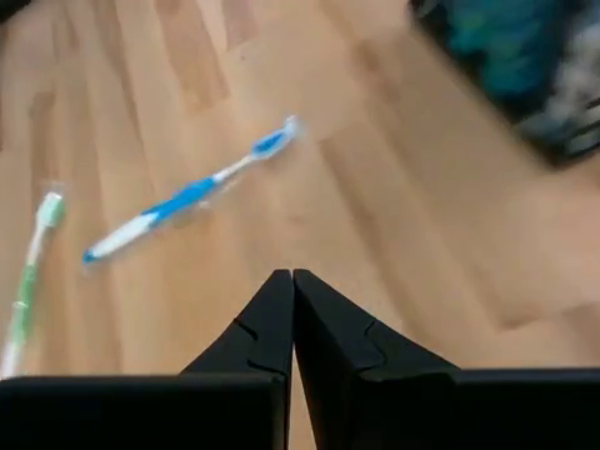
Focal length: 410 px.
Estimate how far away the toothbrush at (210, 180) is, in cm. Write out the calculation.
Real size: about 19.5 cm
Opposite edges: (84, 263), (297, 125)
Apparent size = sqrt((297 - 84)^2 + (263 - 125)^2) = 254 px
Depth = focal length * real size / apparent size = 410 * 19.5 / 254 = 31.5 cm
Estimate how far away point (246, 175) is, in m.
0.294
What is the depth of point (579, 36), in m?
0.173
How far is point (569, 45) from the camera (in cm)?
17.9
